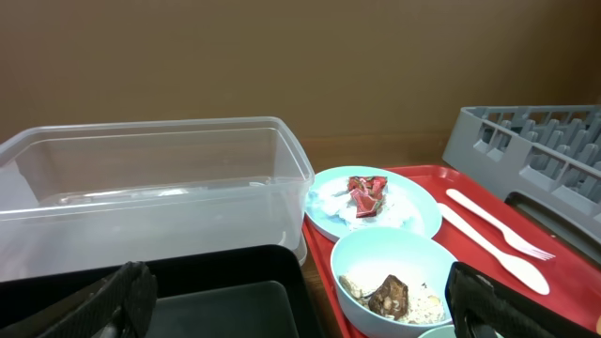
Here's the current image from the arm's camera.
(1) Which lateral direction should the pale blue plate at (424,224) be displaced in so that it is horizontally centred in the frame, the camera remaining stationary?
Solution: Left
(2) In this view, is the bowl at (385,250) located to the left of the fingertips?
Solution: Nope
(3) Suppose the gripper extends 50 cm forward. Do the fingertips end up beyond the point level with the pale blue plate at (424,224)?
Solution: Yep
